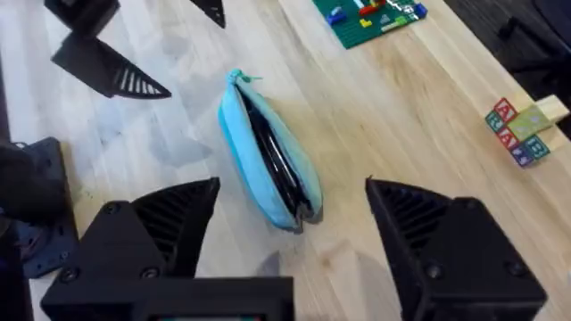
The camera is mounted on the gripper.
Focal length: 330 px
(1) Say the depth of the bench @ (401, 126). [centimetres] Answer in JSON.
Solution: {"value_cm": 49.5}
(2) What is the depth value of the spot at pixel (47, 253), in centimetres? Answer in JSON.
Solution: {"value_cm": 43.3}
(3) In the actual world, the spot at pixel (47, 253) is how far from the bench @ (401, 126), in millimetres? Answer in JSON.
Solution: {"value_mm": 526}
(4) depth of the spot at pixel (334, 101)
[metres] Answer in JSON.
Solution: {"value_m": 0.516}
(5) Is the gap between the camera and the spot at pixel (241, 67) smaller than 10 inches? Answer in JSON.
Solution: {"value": false}
